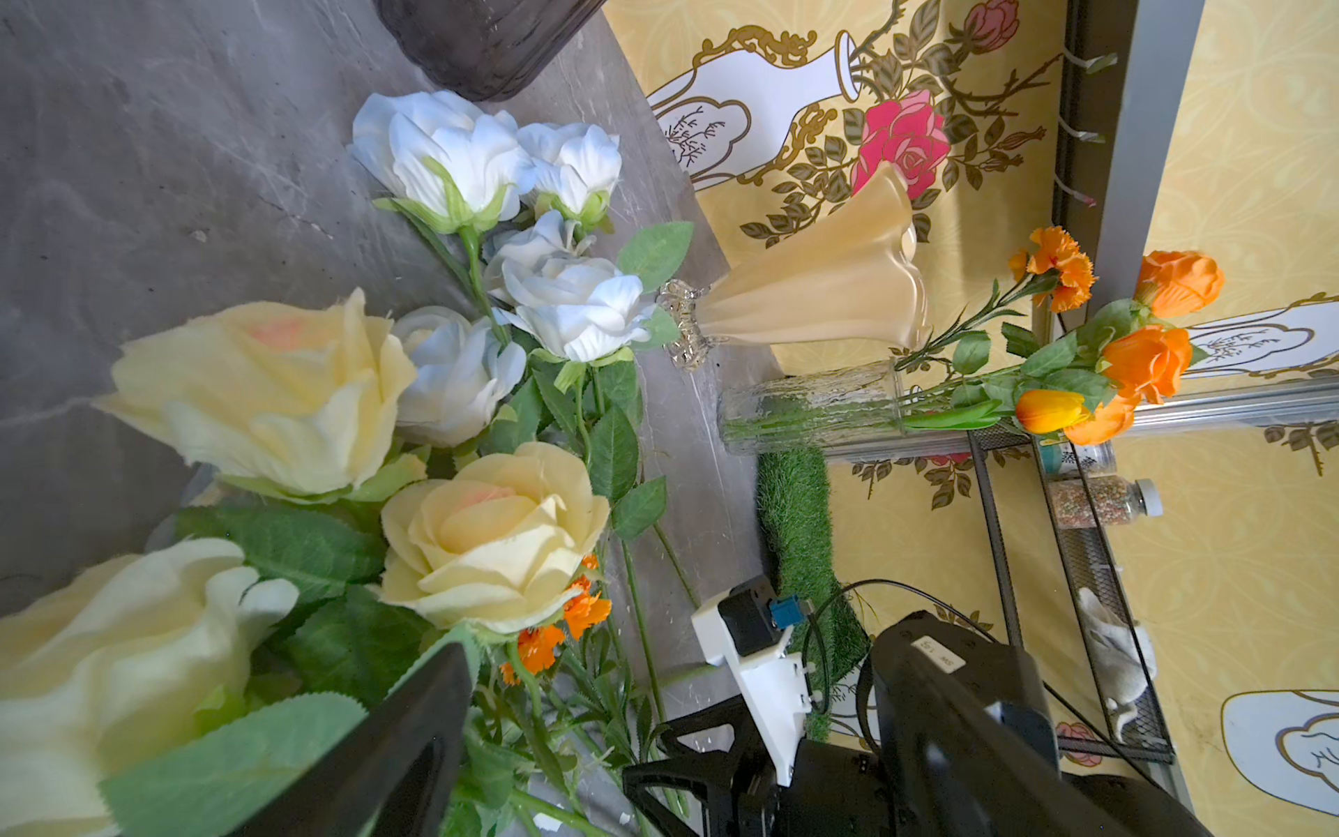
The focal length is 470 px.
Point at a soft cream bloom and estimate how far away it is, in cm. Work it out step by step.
Position in the image: (495, 533)
Edge pixels: (462, 469), (525, 628)
Apparent span = sqrt((525 - 462)^2 + (628 - 469)^2) = 171 px
Physical span: about 6.1 cm
Depth = focal length * physical span / apparent span = 470 * 6.1 / 171 = 16.8 cm
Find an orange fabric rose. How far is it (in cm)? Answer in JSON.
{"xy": [1048, 411], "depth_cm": 36.8}
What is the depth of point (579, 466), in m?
0.188
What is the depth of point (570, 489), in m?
0.181
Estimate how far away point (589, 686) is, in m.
0.285
